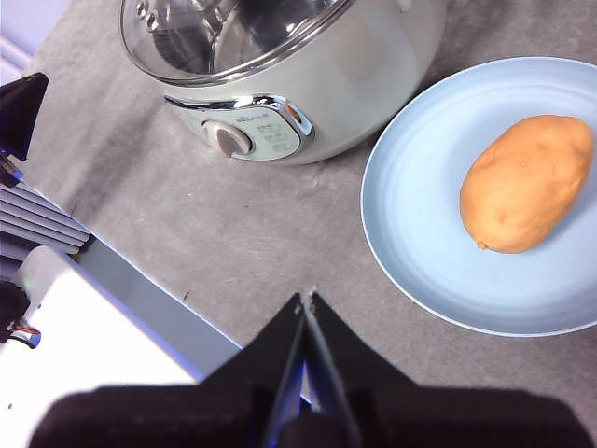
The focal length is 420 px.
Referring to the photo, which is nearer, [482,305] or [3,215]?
[482,305]

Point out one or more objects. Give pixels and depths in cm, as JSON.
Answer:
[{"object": "potato", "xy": [527, 182], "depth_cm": 24.4}, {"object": "steamer", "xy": [308, 84], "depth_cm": 27.9}, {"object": "plate", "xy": [420, 243], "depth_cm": 31.4}, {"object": "lid", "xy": [225, 38], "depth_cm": 41.3}]

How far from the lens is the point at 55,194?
21.23 inches

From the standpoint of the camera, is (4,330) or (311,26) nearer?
(311,26)

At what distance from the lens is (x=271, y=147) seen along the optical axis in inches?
12.78

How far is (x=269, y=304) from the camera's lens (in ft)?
1.170

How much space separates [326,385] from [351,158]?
0.295 metres

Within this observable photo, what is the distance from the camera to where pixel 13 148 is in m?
0.388

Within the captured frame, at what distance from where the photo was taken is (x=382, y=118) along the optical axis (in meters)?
0.329

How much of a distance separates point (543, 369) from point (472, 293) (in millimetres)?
60

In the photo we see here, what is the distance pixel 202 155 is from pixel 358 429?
416 millimetres

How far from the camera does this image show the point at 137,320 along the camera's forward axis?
1.363 ft

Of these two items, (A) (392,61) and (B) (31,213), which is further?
(B) (31,213)

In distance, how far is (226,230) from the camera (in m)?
0.403

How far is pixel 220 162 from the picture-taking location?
1.433 feet

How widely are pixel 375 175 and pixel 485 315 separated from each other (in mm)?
130

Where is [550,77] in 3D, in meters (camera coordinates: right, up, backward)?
(0.176, 0.104, -0.304)

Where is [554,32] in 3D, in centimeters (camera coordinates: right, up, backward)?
(19.5, 15.0, -33.1)
